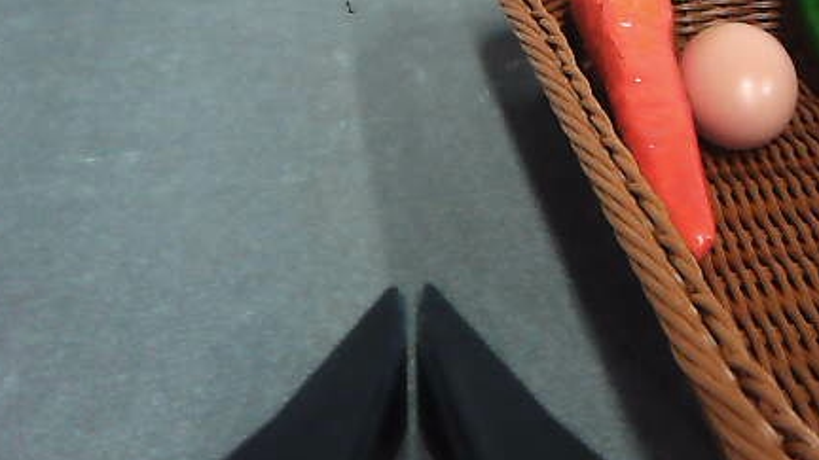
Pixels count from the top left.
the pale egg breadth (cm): 4.2
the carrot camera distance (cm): 31.8
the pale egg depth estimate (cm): 31.7
